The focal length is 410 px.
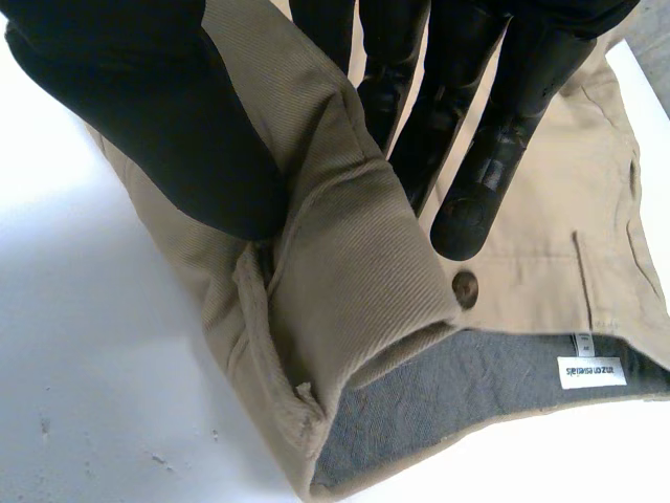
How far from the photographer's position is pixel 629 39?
0.621 meters

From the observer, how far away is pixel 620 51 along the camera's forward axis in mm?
600

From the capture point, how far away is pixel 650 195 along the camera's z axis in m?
0.495

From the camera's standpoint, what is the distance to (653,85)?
60.6 cm

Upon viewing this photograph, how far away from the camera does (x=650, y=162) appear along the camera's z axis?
523 millimetres

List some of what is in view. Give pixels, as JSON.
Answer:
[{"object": "white label", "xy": [594, 371]}, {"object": "small brown button", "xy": [466, 287]}]
